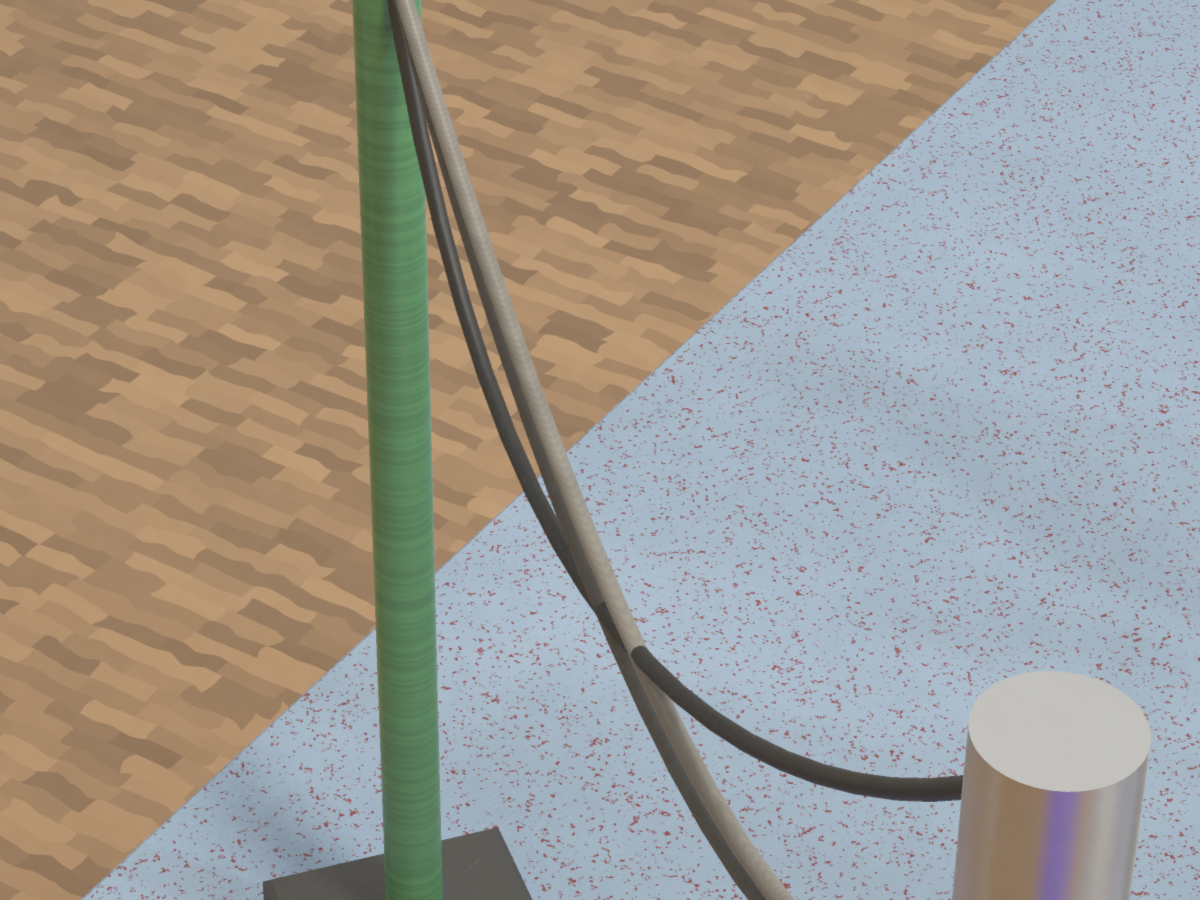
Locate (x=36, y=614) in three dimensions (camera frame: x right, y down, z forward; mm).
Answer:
(-399, 116, 2546)

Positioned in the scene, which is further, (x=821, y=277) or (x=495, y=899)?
(x=821, y=277)

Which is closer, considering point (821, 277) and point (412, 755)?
point (412, 755)

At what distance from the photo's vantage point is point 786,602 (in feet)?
3.607

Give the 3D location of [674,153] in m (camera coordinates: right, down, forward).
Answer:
(0.063, -0.250, 3.039)

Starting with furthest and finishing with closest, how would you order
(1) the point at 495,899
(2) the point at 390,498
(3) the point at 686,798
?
(1) the point at 495,899
(2) the point at 390,498
(3) the point at 686,798

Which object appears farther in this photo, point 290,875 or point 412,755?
point 290,875

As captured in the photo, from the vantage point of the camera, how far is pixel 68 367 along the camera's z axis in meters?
2.785

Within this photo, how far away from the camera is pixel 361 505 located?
8.692ft

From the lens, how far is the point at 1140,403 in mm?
1183

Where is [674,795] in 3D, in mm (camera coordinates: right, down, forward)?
(21, 99, 1029)

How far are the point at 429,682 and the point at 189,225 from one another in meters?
2.074

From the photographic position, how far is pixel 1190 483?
1149 millimetres

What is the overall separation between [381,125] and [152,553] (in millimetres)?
1824

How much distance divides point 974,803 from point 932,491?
0.645 meters

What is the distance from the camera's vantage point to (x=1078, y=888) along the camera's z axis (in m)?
0.502

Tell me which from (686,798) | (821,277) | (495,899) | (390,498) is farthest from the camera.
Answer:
(821,277)

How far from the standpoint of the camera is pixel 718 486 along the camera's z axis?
1145mm

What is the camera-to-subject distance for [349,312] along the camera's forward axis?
284.8 centimetres

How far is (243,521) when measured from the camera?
2633 millimetres

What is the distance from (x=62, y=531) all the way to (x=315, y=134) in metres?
0.566

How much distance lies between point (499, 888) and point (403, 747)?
0.256 ft

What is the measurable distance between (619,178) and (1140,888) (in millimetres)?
2041
